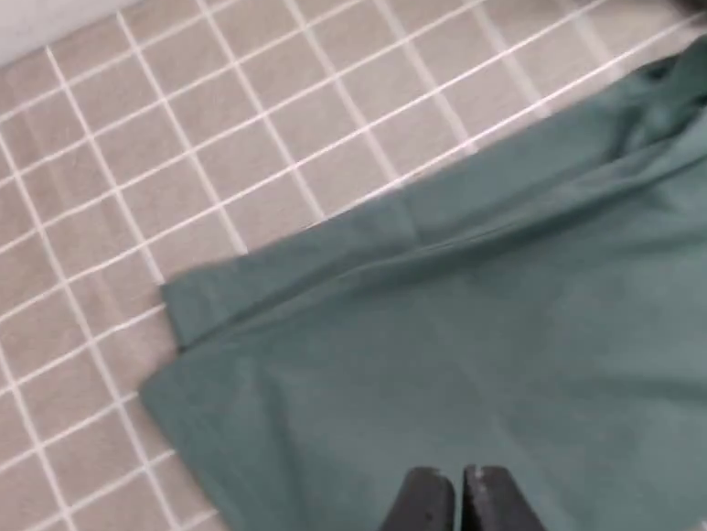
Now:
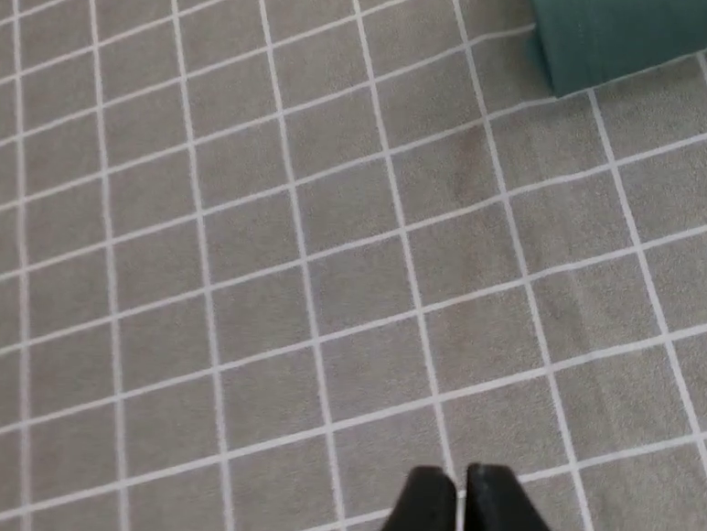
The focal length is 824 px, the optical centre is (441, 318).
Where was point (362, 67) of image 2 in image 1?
out of view
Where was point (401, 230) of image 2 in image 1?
out of view
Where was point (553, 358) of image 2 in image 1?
out of view
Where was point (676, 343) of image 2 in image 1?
out of view
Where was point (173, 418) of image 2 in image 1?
out of view
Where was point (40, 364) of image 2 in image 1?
out of view
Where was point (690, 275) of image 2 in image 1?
out of view
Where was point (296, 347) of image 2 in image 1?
out of view
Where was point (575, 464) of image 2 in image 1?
out of view
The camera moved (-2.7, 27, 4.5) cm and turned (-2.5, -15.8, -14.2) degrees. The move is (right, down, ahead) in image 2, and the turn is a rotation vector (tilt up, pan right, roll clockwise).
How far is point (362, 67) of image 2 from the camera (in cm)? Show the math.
Match in image 1: out of view, so can't triangulate
Estimated depth ~ 39.4 cm
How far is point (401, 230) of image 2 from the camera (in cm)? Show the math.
Match in image 1: out of view, so can't triangulate
Estimated depth ~ 36.4 cm
